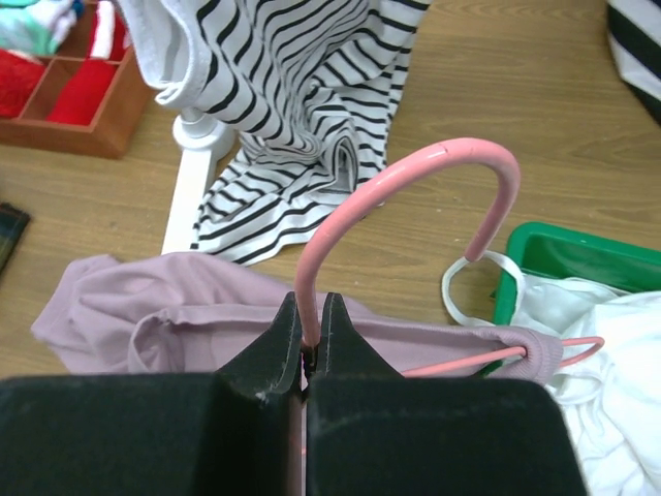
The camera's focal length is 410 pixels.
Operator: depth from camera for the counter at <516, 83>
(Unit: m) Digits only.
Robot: 0.421
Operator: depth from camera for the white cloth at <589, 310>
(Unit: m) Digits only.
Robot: 0.306
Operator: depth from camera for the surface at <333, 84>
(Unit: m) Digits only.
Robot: 0.388
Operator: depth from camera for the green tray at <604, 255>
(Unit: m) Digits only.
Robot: 0.293
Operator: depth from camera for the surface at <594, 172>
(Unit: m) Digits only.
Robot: 0.376
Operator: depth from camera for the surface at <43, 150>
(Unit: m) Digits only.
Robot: 0.458
